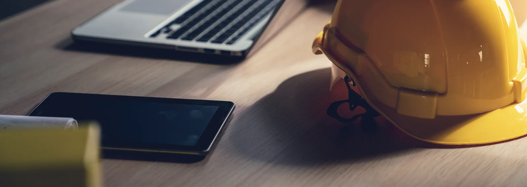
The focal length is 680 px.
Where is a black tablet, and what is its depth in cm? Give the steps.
Location: (145, 121)
Endpoints: (34, 108), (222, 129)
Span in pixels = √((222 - 34)² + (129 - 108)²) = 189 px
Real span ≈ 18.5 cm
Depth = focal length · real span / span in pixels = 680 · 18.5 / 189 = 66.6 cm
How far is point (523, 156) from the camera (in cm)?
61.0
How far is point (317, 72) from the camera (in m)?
0.77
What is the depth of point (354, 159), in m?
0.62
